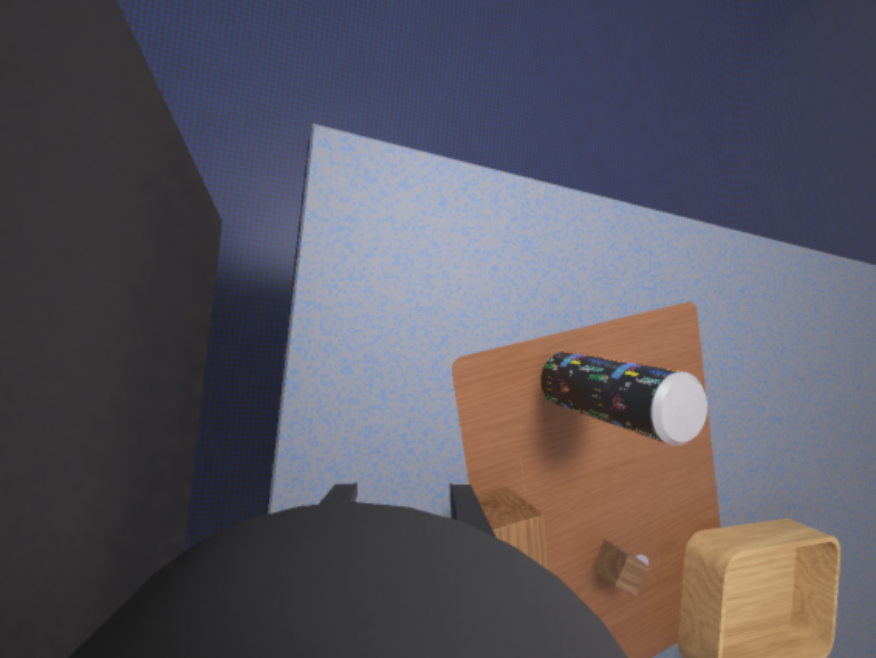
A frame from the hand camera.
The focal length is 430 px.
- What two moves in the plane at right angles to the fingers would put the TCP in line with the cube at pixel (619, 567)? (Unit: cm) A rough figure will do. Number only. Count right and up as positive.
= +20, -19
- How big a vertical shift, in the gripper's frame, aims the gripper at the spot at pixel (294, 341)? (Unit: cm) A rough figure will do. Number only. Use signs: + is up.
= +4
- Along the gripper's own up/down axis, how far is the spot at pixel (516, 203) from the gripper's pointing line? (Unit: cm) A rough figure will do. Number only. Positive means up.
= +16
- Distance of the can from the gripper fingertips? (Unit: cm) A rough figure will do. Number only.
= 23
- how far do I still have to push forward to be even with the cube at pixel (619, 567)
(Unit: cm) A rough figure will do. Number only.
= 27
